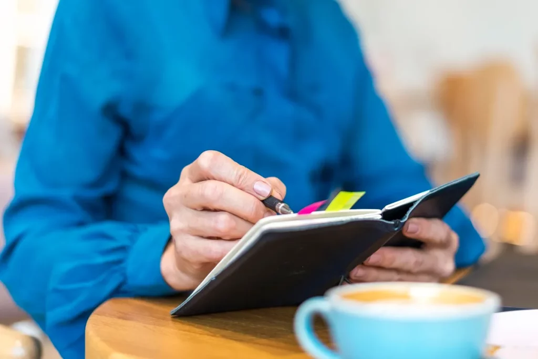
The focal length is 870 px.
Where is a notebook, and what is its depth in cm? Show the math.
Pixel: (311, 253)
Edges: (171, 311), (476, 177)
Span in pixels = √((476 - 171)² + (311 - 177)²) = 333 px
Real span ≈ 27.3 cm
Depth = focal length × real span / span in pixels = 870 × 27.3 / 333 = 71.3 cm
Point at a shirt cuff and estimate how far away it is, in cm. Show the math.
Pixel: (148, 262)
Edges: (144, 296), (152, 224)
Span in pixels = √((152 - 144)² + (296 - 224)²) = 72 px
Real span ≈ 6.9 cm
Depth = focal length × real span / span in pixels = 870 × 6.9 / 72 = 83.4 cm
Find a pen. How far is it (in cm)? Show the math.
Pixel: (277, 205)
Edges: (263, 199), (292, 212)
Span in pixels = √((292 - 263)² + (212 - 199)²) = 32 px
Real span ≈ 2.8 cm
Depth = focal length × real span / span in pixels = 870 × 2.8 / 32 = 76.1 cm
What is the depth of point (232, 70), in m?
1.02
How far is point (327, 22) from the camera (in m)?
1.20
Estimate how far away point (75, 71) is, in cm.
93.3
